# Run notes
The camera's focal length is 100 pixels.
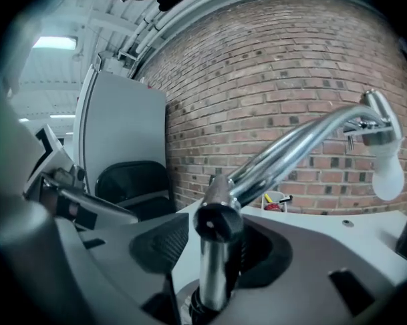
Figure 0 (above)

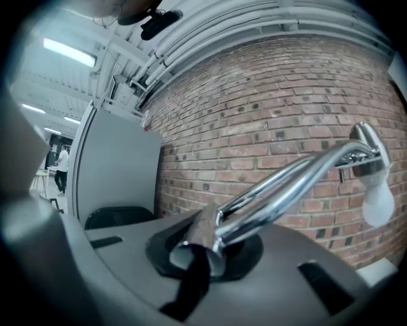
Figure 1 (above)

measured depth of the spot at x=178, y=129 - 0.72 m
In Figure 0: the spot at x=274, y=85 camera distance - 0.33 m
